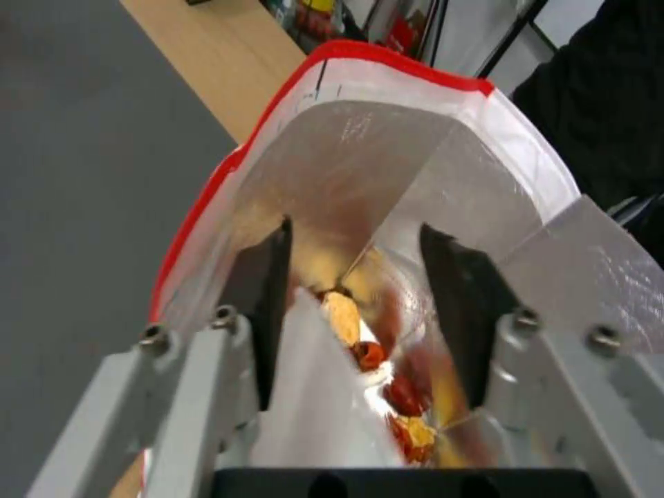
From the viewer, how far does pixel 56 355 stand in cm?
29.7

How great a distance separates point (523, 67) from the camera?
2229 millimetres

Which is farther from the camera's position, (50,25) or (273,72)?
(273,72)

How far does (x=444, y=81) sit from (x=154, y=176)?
0.344m

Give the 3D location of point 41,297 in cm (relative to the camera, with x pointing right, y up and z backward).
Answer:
(-26.7, -3.3, -30.8)

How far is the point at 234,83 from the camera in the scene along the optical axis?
0.546 metres

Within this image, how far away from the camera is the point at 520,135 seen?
0.246m

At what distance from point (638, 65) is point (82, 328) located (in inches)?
36.20

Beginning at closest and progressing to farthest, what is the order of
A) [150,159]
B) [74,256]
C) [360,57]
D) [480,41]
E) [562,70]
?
[360,57] < [74,256] < [150,159] < [562,70] < [480,41]

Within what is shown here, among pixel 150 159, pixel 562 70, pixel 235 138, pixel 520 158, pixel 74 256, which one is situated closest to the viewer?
pixel 520 158

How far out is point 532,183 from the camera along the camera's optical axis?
249 millimetres

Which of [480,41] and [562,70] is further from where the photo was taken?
[480,41]

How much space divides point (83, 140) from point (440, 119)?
39.1cm

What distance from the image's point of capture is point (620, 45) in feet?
2.098

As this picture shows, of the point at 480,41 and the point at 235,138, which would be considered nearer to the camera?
the point at 235,138

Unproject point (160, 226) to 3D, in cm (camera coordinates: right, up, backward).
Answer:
(-19.8, 2.0, -38.9)

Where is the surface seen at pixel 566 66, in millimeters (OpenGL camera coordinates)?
(505, 294, -715)

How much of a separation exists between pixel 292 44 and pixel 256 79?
14.4cm

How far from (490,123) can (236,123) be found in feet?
1.242

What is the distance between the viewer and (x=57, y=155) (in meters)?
0.364

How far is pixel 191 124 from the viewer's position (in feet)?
1.533

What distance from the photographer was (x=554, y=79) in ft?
2.395

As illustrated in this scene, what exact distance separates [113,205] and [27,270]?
9.0 cm
